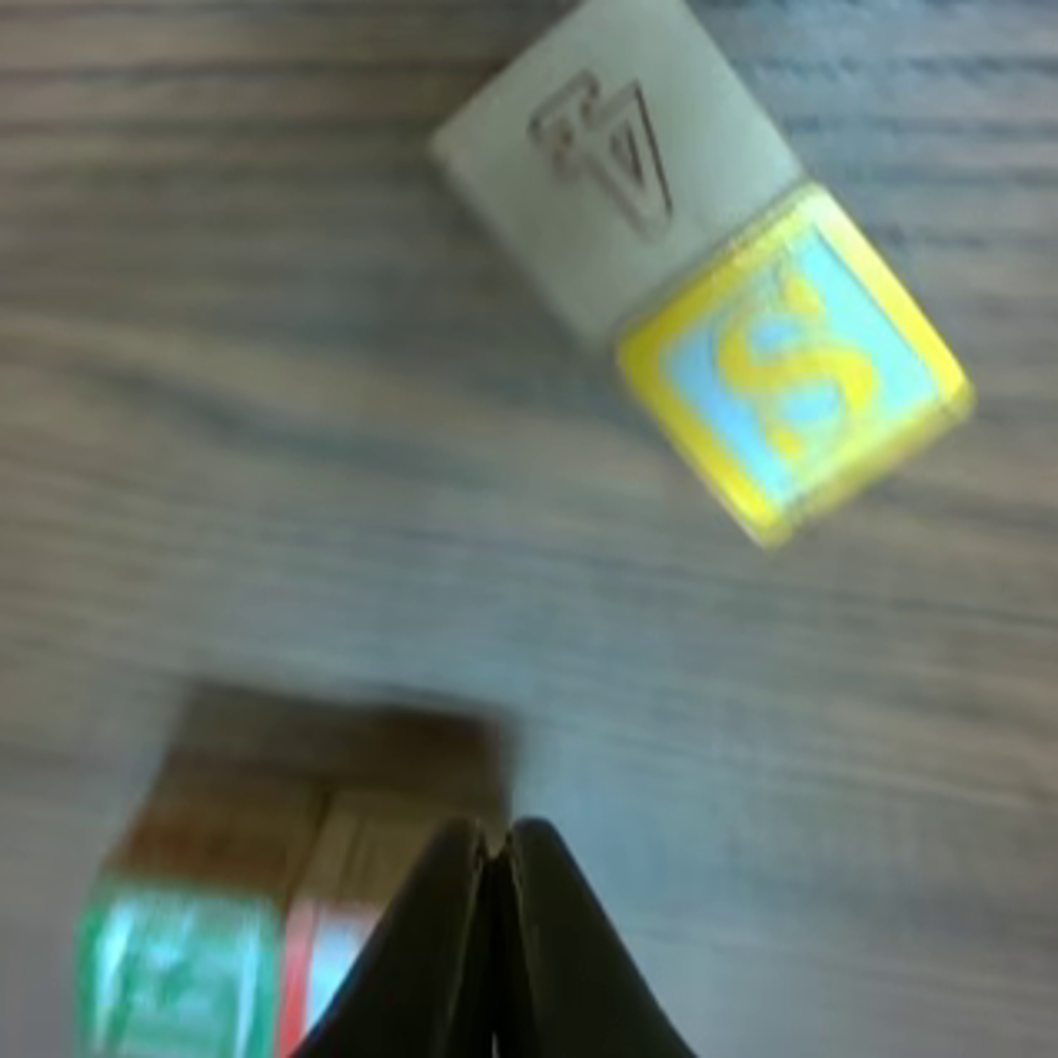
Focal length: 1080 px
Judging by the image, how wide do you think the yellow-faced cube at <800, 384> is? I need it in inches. 1.2 inches
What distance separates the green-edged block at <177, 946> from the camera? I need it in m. 0.153 metres
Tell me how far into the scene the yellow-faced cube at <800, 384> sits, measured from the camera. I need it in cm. 11.9 centimetres
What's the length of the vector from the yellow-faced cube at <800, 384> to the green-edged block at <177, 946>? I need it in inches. 4.5 inches
